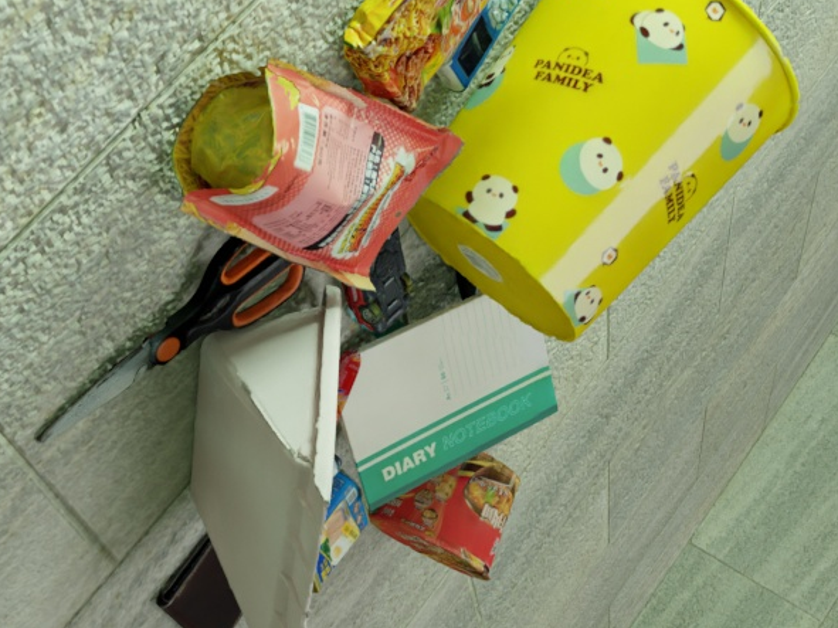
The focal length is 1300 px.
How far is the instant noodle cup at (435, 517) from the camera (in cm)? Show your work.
Edge pixels: (369, 514), (490, 570)
Real span ≈ 13.6 cm
Span in the image = sqrt((490 - 369)^2 + (570 - 514)^2) = 133 px
Depth = focal length * real span / span in the image = 1300 * 13.6 / 133 = 132.9 cm
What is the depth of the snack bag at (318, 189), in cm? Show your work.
Edge pixels: (188, 112), (409, 210)
Real span ≈ 15.6 cm
Span in the image = sqrt((409 - 188)^2 + (210 - 112)^2) = 242 px
Depth = focal length * real span / span in the image = 1300 * 15.6 / 242 = 83.8 cm
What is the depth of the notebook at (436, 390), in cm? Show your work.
Edge pixels: (348, 438), (546, 339)
Real span ≈ 19.5 cm
Span in the image = sqrt((546 - 348)^2 + (438 - 339)^2) = 221 px
Depth = focal length * real span / span in the image = 1300 * 19.5 / 221 = 114.7 cm
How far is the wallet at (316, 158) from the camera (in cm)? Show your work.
Edge pixels: (332, 98), (270, 235)
Real span ≈ 10.2 cm
Span in the image = sqrt((332 - 270)^2 + (235 - 98)^2) = 150 px
Depth = focal length * real span / span in the image = 1300 * 10.2 / 150 = 88.4 cm
